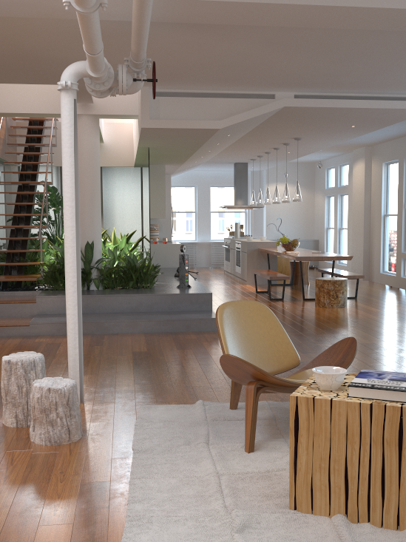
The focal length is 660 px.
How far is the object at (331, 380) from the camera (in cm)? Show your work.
Edge pixels: (312, 371), (346, 371)
Physical size ~ 15.0 cm
Size in the image = 346 - 312 = 34 px
Depth = focal length * physical size / size in the image = 660 * 15.0 / 34 = 291.2 cm
